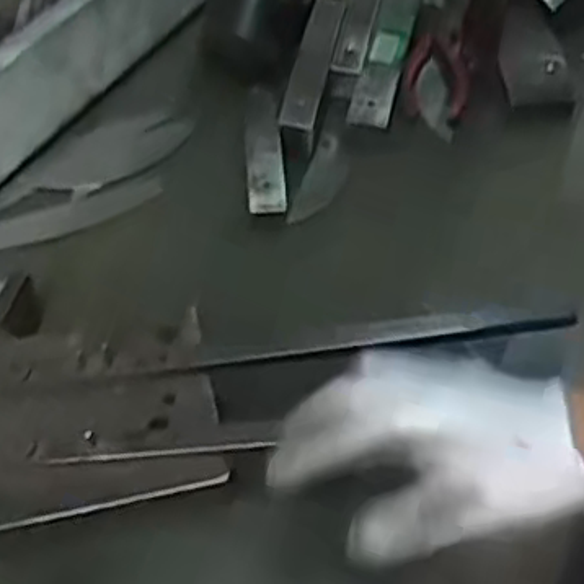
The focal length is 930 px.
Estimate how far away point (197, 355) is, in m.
0.535
